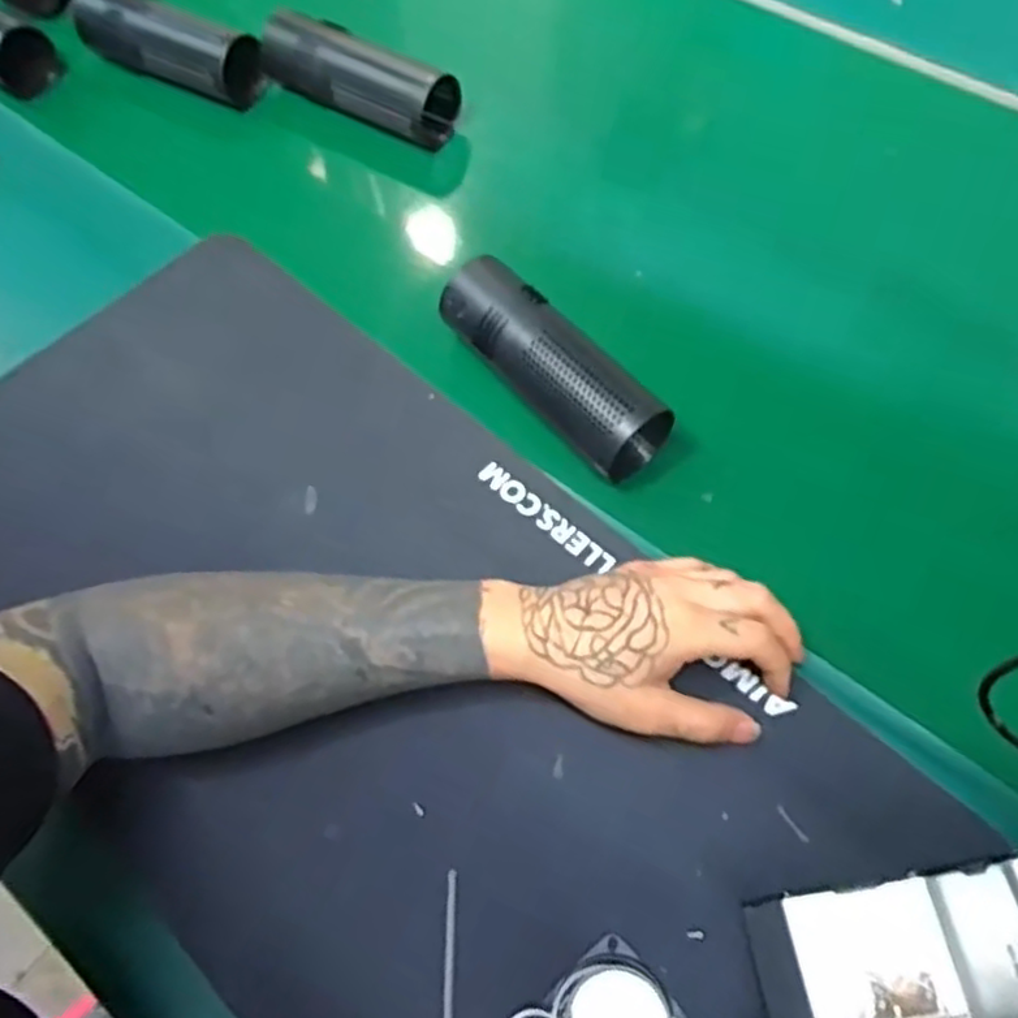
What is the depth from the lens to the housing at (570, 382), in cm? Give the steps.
Edge pixels: (453, 275), (654, 457)
True size across the view ~ 16.7 cm
Size in the image = sqrt((654 - 453)**2 + (457 - 275)**2) = 271 px
Focal length ~ 810 px
Distance = focal length * true size / size in the image = 810 * 16.7 / 271 = 49.9 cm
